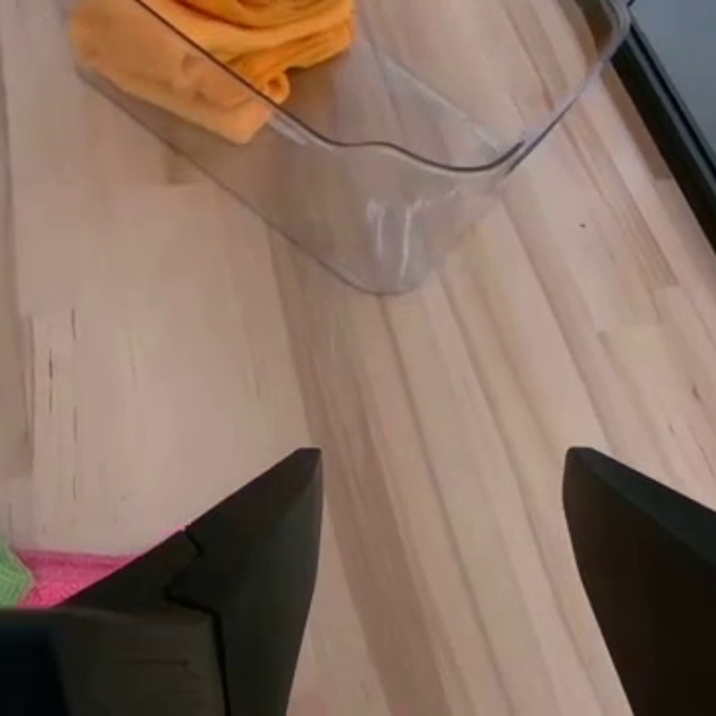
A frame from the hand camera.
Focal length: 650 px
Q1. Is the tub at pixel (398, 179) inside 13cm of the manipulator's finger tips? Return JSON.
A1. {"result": false}

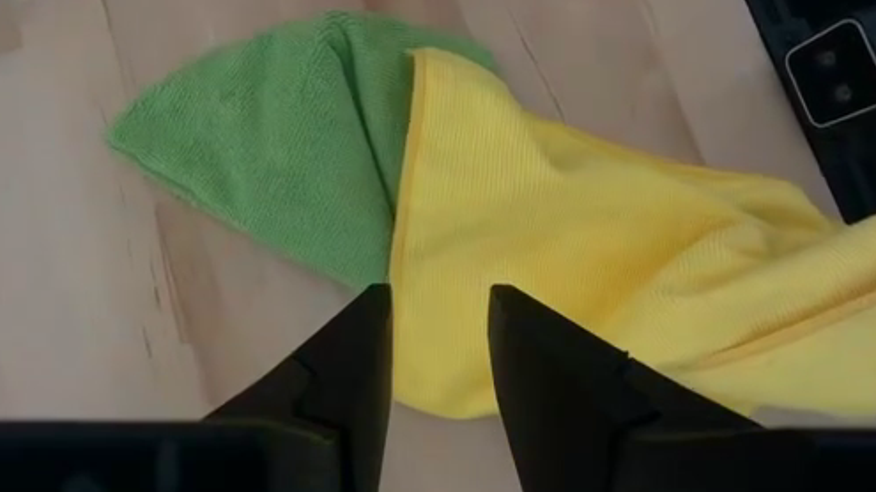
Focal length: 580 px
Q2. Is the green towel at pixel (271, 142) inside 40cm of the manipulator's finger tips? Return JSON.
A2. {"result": true}

